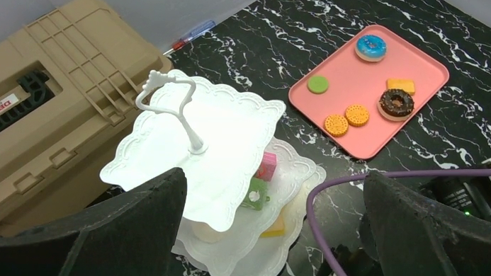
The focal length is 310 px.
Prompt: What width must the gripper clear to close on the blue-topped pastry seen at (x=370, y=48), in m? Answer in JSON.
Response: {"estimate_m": 0.06}

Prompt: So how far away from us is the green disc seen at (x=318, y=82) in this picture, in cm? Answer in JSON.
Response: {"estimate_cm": 66}

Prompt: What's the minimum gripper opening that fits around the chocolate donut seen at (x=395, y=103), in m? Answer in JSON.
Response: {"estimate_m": 0.07}

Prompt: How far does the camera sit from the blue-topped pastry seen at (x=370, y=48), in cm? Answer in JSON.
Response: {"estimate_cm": 67}

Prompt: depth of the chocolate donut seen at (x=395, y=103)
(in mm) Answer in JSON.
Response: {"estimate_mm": 609}

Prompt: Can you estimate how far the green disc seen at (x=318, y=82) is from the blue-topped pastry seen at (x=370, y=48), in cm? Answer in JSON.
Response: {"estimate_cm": 14}

